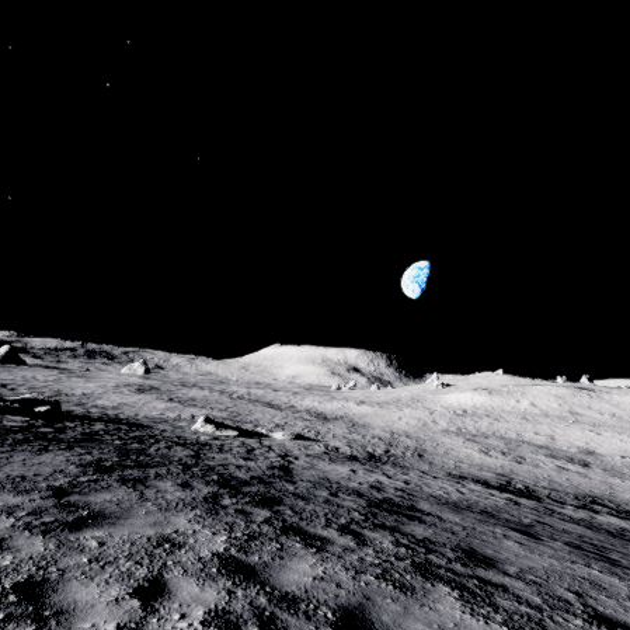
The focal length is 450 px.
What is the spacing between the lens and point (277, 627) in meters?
3.59

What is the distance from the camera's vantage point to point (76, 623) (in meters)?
3.18

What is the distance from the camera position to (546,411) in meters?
64.2

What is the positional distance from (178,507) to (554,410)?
6833 centimetres

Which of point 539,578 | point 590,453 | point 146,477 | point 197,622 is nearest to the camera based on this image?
point 197,622

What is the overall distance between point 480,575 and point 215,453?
1341 cm

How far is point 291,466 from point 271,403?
57.0 meters

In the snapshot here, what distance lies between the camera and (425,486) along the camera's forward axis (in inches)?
742

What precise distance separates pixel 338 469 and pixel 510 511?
24.1 feet

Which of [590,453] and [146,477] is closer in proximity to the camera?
[146,477]

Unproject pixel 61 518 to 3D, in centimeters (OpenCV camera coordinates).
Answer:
(-350, 283, 572)

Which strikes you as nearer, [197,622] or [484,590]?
[197,622]

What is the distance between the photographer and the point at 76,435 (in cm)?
1565

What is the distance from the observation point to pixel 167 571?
176 inches

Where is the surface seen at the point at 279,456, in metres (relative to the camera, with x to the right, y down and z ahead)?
(-1.80, 7.15, 21.59)

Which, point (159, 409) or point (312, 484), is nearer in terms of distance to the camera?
point (312, 484)

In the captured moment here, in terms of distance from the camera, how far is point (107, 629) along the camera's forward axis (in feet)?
10.4

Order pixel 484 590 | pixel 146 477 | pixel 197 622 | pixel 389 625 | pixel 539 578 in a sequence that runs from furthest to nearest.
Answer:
pixel 146 477 > pixel 539 578 > pixel 484 590 > pixel 389 625 > pixel 197 622

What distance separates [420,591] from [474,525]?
19.3 ft

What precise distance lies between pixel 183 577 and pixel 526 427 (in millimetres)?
59973

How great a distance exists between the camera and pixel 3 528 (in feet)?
16.4

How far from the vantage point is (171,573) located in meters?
4.45

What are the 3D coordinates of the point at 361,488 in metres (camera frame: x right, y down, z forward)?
(1.41, 5.60, 13.96)
